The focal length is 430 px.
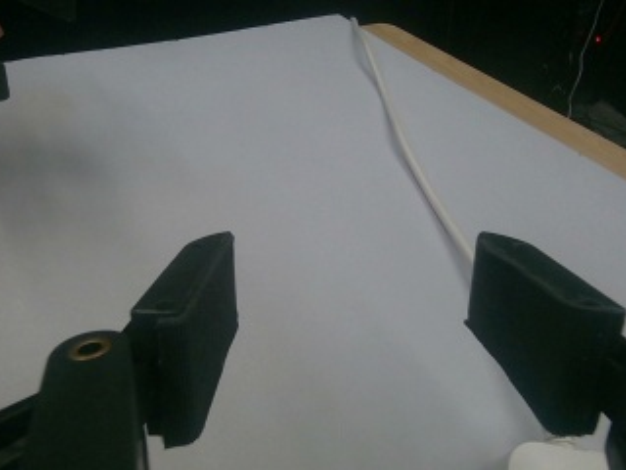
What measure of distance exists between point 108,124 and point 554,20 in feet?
5.692

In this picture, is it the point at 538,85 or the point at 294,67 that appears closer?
the point at 294,67

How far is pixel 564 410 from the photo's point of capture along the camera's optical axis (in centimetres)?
7.3

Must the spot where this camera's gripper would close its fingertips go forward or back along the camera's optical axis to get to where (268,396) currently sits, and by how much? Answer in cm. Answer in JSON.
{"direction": "forward", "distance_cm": 10.3}

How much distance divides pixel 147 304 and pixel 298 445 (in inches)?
6.30

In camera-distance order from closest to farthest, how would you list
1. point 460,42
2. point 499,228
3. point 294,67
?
point 499,228, point 294,67, point 460,42

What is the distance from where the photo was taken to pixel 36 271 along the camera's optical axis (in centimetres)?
25.4

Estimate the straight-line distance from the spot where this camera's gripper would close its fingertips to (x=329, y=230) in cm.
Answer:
19.2

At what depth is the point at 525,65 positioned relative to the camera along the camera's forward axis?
1.658 m

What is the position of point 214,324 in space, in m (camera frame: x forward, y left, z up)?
(0.079, 0.018, -0.017)

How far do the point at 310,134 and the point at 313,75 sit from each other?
12.4 centimetres

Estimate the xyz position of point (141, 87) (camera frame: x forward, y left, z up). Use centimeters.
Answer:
(42.2, 17.2, 14.8)

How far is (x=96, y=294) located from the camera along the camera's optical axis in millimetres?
247

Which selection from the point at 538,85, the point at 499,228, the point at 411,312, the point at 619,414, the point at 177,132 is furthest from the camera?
the point at 538,85

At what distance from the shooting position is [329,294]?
26.4 centimetres

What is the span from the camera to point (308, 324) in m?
0.248

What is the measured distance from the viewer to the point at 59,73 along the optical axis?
42.5 cm

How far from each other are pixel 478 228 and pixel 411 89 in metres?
0.218

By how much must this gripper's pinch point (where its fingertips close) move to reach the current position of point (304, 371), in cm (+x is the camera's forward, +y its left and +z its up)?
(11.5, 1.2, -6.6)

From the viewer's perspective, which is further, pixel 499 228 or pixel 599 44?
pixel 599 44

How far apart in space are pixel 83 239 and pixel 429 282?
0.228 m

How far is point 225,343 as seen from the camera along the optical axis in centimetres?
8.6

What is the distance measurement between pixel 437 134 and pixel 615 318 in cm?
36.8

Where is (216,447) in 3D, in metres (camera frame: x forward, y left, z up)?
(0.196, 0.045, -0.099)

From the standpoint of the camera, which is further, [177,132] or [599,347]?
[177,132]

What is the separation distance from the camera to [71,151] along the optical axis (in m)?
0.338

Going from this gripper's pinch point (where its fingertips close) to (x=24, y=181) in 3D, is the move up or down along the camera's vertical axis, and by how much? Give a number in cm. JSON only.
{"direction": "up", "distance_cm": 4.6}
